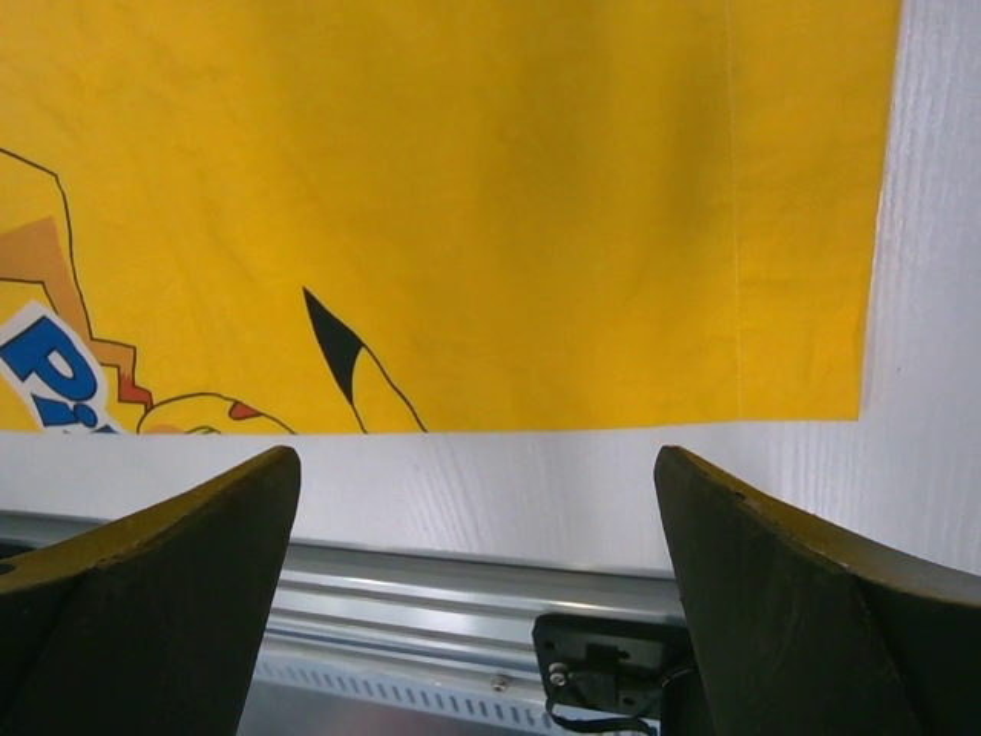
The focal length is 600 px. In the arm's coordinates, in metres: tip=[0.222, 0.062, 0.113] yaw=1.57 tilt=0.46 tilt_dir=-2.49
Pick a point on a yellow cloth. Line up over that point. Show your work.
Yellow cloth: pixel (574, 213)
Spot straight below the gripper: (553, 304)
Offset right in the picture ≈ 0.005 m
Offset up in the picture ≈ 0.036 m
Picture right, in the arm's axes = (cos(yaw), sin(yaw)) = (cos(1.57), sin(1.57)) = (0.001, 1.000)
Picture up, in the arm's axes = (-sin(yaw), cos(yaw)) = (-1.000, 0.001)
Move = offset right × picture right + offset up × picture up = 0.005 × (0.001, 1.000) + 0.036 × (-1.000, 0.001) = (-0.036, 0.005) m
New position = tip + move = (0.222, 0.062) + (-0.036, 0.005) = (0.186, 0.067) m
Length of the move = √((-0.036)² + 0.005²) = 0.036 m
Lined up to begin with (within 0.02 m)? 0.036 ≥ 0.02, so no
